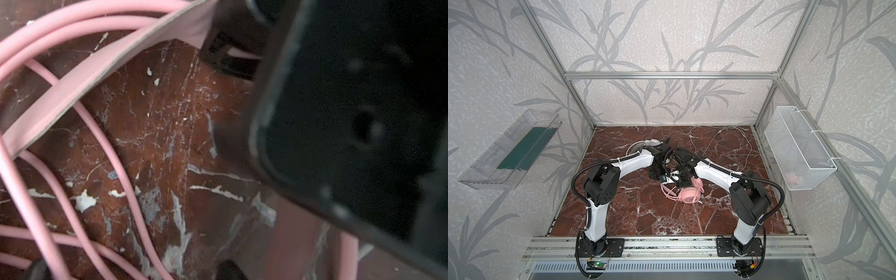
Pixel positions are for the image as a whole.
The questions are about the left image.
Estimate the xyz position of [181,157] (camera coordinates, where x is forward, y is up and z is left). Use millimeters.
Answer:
(173, -8, 23)

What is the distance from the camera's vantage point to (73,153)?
14.7 centimetres

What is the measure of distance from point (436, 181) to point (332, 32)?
29 mm

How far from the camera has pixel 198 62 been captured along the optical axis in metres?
0.167

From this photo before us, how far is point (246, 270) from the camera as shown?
20.5cm

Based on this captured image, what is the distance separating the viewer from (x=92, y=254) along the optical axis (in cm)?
16.0

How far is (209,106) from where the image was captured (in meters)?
0.175

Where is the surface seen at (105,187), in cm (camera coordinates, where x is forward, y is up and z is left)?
(15.8, -2.3, 5.8)

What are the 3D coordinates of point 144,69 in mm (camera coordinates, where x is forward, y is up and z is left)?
(154, 32, 39)

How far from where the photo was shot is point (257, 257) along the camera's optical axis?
20.7 centimetres

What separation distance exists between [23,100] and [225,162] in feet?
0.352

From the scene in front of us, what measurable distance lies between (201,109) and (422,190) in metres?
0.118

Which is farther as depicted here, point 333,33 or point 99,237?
point 99,237

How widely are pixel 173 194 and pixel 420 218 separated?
125mm

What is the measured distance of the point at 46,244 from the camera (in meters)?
0.084

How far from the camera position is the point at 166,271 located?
0.179 meters

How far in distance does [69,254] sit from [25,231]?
0.081 ft

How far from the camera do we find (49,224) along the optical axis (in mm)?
149

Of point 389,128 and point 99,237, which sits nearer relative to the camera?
point 389,128

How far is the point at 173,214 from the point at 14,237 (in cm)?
8.0
